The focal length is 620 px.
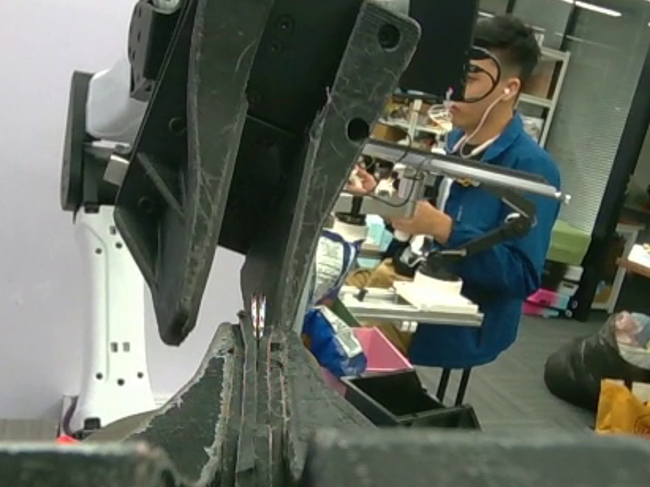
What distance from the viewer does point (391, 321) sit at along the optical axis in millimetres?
1415

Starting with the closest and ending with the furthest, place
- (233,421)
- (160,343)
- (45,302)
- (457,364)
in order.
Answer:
(233,421) → (45,302) → (160,343) → (457,364)

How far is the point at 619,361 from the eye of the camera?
295.2 centimetres

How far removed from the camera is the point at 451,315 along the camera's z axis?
1.435m

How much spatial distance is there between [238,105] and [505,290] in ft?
4.471

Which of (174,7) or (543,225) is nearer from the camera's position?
(174,7)

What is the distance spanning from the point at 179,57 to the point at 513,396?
10.681 feet

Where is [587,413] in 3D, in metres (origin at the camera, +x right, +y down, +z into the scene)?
(1.293, 0.842, 3.140)

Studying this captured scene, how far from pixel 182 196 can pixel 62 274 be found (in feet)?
2.071

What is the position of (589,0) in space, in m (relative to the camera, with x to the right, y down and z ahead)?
(1.903, -1.755, 4.700)

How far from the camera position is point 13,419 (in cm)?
73.3

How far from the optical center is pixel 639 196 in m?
4.526

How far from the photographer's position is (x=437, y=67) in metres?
0.890

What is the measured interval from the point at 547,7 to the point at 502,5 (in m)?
0.385

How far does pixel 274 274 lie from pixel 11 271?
2.173 feet

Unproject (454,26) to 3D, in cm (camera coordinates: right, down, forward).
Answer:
(17.4, -29.3, 86.4)

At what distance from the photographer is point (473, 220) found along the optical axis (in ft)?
4.543

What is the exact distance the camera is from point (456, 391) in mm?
1973

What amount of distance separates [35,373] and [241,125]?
27.74 inches

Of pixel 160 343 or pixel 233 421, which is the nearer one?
pixel 233 421

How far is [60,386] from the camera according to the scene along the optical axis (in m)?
0.775

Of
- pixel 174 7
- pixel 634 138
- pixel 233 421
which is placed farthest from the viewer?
pixel 634 138

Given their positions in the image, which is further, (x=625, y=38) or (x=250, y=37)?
(x=625, y=38)
